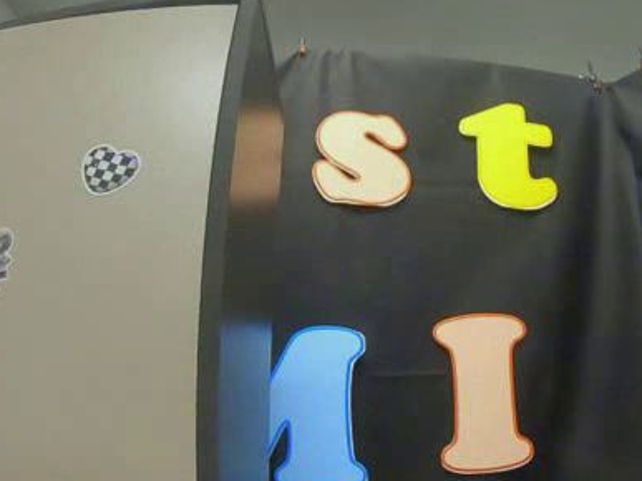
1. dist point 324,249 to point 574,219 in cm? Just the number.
46.1
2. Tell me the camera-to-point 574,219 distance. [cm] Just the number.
89.6
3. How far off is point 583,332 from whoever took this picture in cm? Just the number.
80.3
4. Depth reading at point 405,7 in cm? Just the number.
120.2
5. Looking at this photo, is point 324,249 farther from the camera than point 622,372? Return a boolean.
True
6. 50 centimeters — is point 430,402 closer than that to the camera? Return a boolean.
False
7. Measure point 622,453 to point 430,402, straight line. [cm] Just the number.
33.7
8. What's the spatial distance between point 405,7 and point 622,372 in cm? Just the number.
104.6
